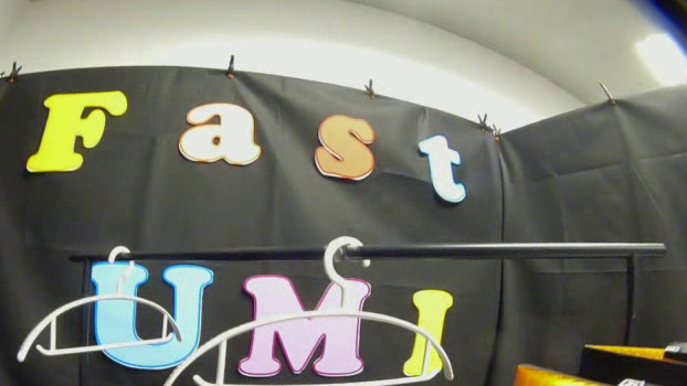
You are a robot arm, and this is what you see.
measured depth of the surface at (268, 271)	34.3 inches.
the surface at (518, 234) camera range	48.2 inches.
estimated 3D distance, the surface at (518, 234) to the surface at (397, 267)	22.4 inches.
camera-nearest of the surface at (418, 72) and the surface at (112, 113)	The surface at (112, 113).
the surface at (408, 201) camera distance	44.6 inches.
